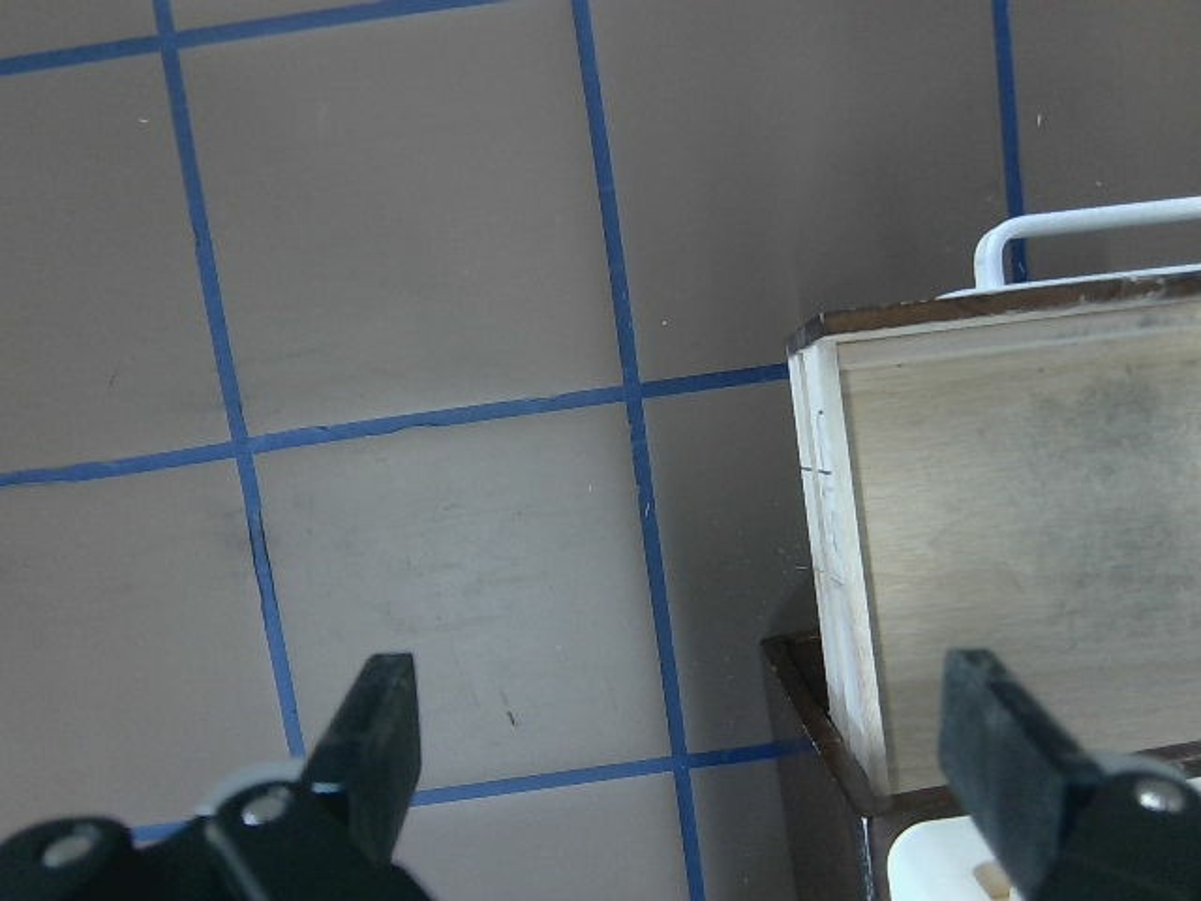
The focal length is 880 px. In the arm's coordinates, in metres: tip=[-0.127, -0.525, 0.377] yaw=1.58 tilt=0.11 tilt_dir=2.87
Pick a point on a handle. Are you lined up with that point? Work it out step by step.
Handle: pixel (1048, 220)
Where the gripper would land: (630, 449)
Error right in the picture ≈ 0.179 m
Error up in the picture ≈ 0.112 m
Picture right, in the arm's axes = (cos(yaw), sin(yaw)) = (cos(1.58), sin(1.58)) = (-0.009, 1.000)
Picture up, in the arm's axes = (-sin(yaw), cos(yaw)) = (-1.000, -0.009)
Move = error right × picture right + error up × picture up = 0.179 × (-0.009, 1.000) + 0.112 × (-1.000, -0.009) = (-0.114, 0.178) m
New position = tip + move = (-0.127, -0.525) + (-0.114, 0.178) = (-0.241, -0.347) m
Distance to move = √((-0.114)² + 0.178²) = 0.211 m
Lined up (within 0.02 m)? 0.211 ≥ 0.02, so no
